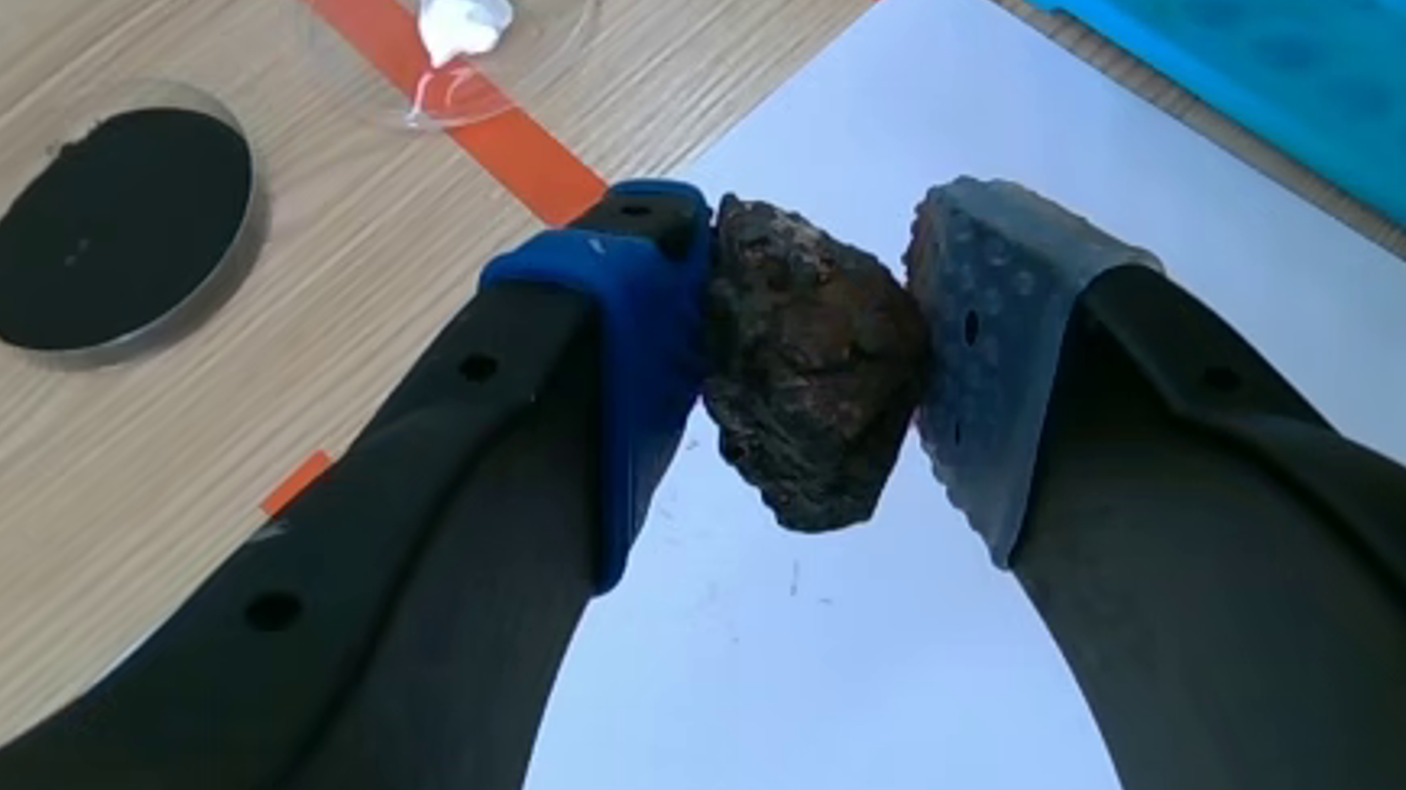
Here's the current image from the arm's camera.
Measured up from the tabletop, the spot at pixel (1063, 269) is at 19 cm.
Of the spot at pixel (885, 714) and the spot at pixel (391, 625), the spot at pixel (391, 625) is higher.
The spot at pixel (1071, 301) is 19 cm above the tabletop.
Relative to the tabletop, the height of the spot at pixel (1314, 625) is 20 cm.
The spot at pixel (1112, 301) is 19 cm above the tabletop.
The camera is 29 cm above the tabletop.
